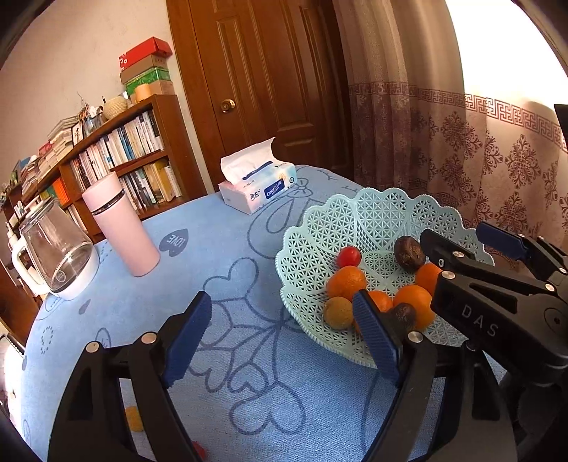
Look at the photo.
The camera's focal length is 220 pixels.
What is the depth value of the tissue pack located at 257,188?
roughly 36.6 centimeters
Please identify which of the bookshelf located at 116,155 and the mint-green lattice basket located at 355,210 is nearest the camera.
the mint-green lattice basket
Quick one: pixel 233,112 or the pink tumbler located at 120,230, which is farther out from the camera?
pixel 233,112
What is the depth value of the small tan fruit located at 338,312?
roughly 16.4 centimeters
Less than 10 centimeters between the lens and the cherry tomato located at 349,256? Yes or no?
no
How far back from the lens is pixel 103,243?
roughly 40.1 centimeters
